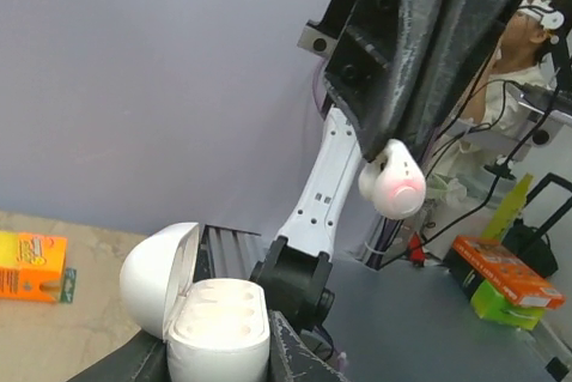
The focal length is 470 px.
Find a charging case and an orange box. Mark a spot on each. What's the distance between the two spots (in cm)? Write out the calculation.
Charging case: at (212, 323), depth ≈ 10.9 cm
Orange box: at (523, 287), depth ≈ 74.9 cm
Gap across the image ≈ 45.7 cm
Depth gap = 74.9 − 10.9 = 64.0 cm
Straight-line distance = √(gap across the image² + depth gap²) = √(45.7² + 64.0²) = 78.6 cm
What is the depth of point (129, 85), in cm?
65.7
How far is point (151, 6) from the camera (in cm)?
60.9
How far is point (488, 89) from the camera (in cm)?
75.4
